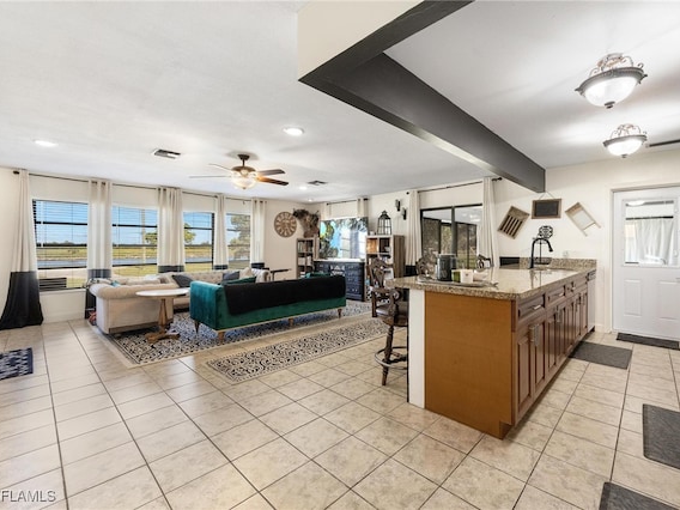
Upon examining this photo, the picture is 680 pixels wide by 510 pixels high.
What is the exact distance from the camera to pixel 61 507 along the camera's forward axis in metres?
1.63

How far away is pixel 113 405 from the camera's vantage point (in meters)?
2.65

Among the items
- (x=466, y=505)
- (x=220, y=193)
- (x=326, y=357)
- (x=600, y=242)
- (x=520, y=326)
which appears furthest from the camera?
(x=220, y=193)

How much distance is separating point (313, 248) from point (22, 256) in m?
5.58

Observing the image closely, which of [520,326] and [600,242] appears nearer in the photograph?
[520,326]

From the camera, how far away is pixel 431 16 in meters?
1.31

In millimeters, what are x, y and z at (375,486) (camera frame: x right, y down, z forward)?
(193, 1244, 1678)

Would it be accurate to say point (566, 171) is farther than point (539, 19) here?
Yes

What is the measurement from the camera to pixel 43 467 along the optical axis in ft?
6.34

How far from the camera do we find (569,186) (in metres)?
4.60

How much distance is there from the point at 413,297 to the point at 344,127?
1.95 metres

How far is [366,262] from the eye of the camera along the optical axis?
7336 millimetres

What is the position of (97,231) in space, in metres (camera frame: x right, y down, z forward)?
(-4.44, -0.43, 6.01)

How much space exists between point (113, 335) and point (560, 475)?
5.38 meters

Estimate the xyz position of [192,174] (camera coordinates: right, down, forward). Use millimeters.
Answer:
(-2544, -1400, 5568)

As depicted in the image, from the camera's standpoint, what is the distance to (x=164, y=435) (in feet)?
7.27

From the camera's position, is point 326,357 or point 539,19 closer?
point 539,19

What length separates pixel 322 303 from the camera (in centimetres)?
544

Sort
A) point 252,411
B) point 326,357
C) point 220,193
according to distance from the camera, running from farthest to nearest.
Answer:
point 220,193
point 326,357
point 252,411

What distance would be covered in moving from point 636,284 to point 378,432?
14.7 ft

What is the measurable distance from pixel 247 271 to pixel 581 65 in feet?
21.8

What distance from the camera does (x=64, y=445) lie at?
2132 millimetres

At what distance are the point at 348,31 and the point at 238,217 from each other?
704 centimetres
